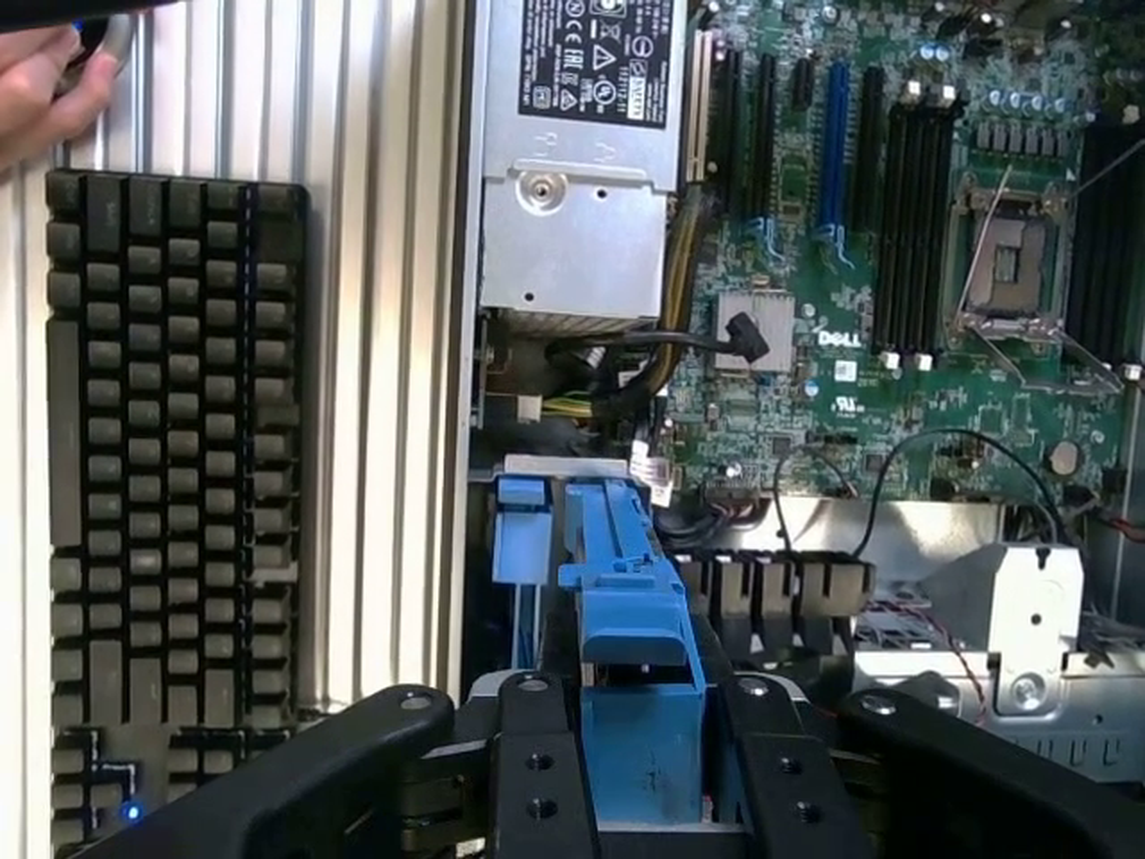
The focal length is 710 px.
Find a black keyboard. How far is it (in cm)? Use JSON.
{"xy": [176, 287], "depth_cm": 35.1}
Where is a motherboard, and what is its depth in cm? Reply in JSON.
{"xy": [924, 169], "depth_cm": 40.3}
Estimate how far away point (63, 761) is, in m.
0.373
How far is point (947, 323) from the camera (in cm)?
41.6
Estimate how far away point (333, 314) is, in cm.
39.2
